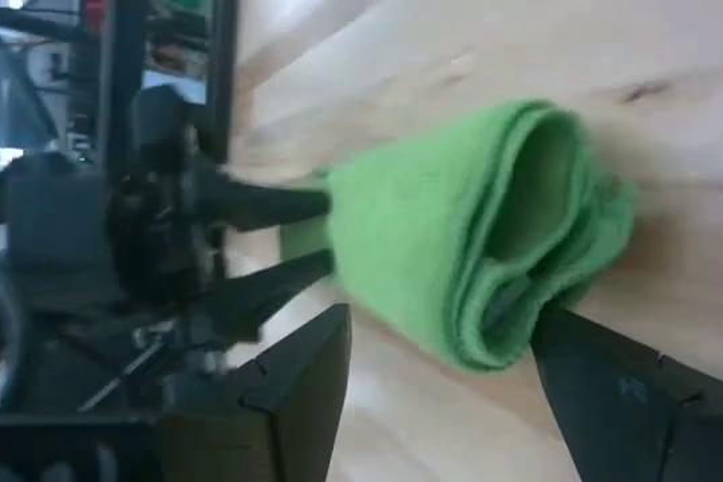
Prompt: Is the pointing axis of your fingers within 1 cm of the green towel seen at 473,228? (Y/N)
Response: N.

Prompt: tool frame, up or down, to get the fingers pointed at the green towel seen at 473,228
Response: Up.

